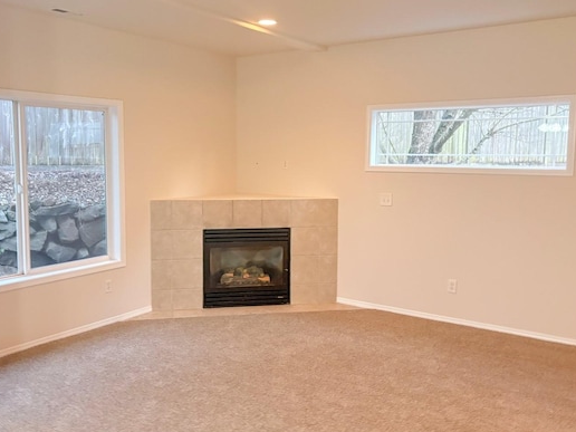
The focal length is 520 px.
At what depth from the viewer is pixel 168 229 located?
4.71 m

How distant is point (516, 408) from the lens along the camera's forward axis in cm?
304

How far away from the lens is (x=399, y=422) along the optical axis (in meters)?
2.85

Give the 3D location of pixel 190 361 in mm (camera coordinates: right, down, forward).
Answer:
(-681, 1010, 3612)

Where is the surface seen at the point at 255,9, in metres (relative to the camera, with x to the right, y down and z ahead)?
(-0.23, -1.45, 3.62)

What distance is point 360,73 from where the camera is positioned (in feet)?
15.7

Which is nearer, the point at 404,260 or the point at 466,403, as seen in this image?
the point at 466,403

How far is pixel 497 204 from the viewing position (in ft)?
14.0

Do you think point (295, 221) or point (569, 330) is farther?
point (295, 221)

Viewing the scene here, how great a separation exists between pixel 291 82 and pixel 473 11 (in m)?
1.95

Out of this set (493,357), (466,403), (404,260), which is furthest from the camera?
(404,260)

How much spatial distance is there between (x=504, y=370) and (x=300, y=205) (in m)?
2.24

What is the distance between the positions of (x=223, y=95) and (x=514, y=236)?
3.07 metres

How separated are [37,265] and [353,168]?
9.38 ft

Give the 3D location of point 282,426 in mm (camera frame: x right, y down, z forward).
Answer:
(-28, 1118, 2776)

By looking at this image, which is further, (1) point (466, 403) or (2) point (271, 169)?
(2) point (271, 169)

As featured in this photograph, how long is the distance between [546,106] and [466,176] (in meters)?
0.79

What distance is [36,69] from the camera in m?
3.70

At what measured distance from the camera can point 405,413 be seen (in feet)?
9.67

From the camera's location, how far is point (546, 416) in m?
2.94

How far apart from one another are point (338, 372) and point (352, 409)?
1.65 feet

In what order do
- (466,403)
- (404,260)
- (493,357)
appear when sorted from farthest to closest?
1. (404,260)
2. (493,357)
3. (466,403)

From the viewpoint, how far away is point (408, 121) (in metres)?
4.73
